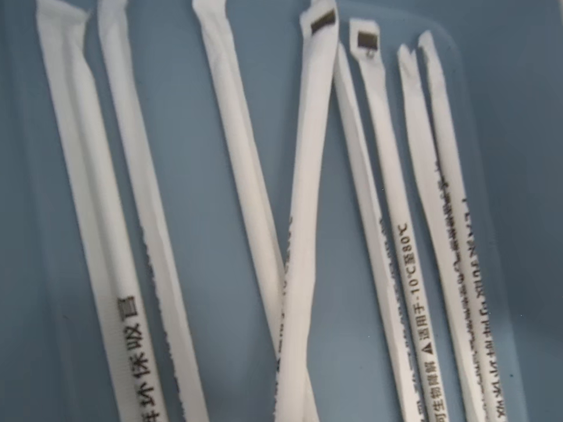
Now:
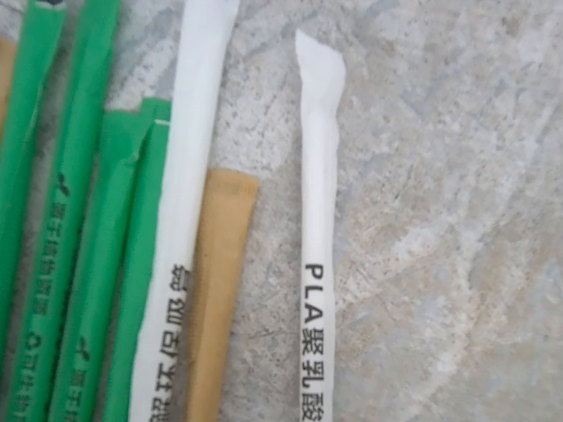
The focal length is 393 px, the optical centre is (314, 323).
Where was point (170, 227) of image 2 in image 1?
out of view
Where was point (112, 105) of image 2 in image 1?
out of view
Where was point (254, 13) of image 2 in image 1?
out of view
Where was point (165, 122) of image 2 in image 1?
out of view
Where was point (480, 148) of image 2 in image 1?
out of view
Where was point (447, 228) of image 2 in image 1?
out of view
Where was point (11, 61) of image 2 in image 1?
out of view
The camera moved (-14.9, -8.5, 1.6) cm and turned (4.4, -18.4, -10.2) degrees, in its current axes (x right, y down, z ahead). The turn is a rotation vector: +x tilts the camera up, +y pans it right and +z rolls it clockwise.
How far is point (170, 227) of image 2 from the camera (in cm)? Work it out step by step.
In image 1: out of view, so can't triangulate
Depth ≈ 9.7 cm
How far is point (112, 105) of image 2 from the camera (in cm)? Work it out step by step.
In image 1: out of view, so can't triangulate
Depth ≈ 10.6 cm
